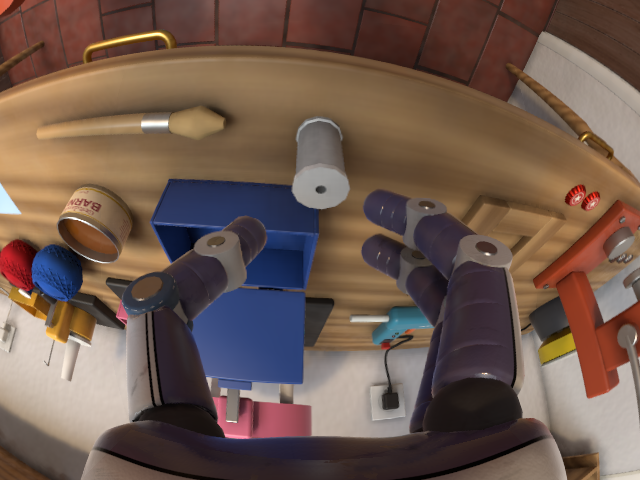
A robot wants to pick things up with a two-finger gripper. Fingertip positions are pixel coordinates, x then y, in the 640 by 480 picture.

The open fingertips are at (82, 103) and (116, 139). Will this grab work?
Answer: Yes

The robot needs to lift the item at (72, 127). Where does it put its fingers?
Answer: [[108, 98], [120, 139]]

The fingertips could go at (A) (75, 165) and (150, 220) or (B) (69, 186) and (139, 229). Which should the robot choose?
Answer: B

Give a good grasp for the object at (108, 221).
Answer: [[69, 181], [142, 229]]

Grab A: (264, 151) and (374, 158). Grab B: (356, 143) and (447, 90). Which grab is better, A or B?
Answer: A

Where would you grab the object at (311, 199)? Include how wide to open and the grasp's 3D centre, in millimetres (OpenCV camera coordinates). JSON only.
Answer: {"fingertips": [[278, 156], [362, 153]], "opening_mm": 50, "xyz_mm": [0, -51, 160]}

